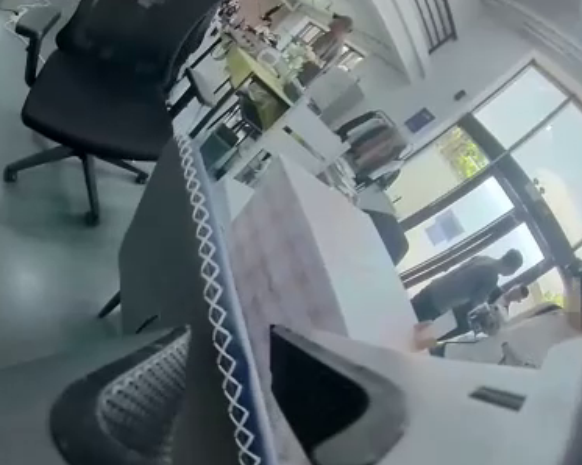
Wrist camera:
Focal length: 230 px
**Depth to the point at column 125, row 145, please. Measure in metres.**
0.55 metres

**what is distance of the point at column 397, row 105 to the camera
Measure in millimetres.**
3940 millimetres

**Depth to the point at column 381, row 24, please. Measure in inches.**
113 inches

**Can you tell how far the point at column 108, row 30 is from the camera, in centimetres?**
49 centimetres

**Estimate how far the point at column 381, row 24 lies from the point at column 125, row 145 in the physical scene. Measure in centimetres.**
421 centimetres

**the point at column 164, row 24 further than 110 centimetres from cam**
No

